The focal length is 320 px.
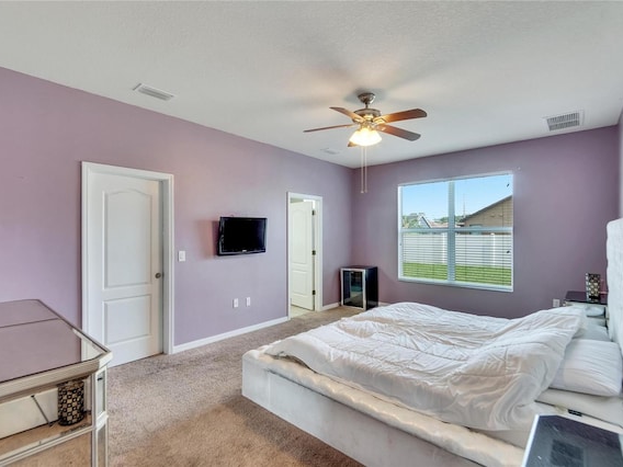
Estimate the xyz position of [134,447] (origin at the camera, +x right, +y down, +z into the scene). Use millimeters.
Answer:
(-1174, 1422, 2090)

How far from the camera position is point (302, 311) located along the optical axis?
19.0 feet

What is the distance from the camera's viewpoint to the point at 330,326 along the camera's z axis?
2795 millimetres

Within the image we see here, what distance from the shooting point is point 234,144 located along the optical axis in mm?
4375

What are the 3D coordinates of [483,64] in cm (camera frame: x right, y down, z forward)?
(136, -134, 250)

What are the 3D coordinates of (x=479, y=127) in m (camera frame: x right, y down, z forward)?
(2.14, -1.34, 4.00)

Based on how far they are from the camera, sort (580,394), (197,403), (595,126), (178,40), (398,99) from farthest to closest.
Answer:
(595,126)
(398,99)
(197,403)
(178,40)
(580,394)

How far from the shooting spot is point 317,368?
2.17 meters

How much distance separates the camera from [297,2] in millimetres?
1844

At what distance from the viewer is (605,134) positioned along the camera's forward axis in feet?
13.0

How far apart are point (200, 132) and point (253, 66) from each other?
172 centimetres

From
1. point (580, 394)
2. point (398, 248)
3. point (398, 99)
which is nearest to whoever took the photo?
point (580, 394)

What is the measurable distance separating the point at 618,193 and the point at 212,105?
486 centimetres

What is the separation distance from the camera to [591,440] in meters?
0.79

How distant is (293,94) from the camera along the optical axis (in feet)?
10.1

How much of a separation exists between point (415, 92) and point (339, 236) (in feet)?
11.7

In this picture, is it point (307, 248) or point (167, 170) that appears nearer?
point (167, 170)

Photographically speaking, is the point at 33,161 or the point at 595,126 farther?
the point at 595,126

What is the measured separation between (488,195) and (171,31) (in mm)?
4750

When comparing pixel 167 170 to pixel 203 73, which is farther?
pixel 167 170

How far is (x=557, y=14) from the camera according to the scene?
194 cm

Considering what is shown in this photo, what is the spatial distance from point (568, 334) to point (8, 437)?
2.66m

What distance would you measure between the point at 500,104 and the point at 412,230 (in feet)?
9.14
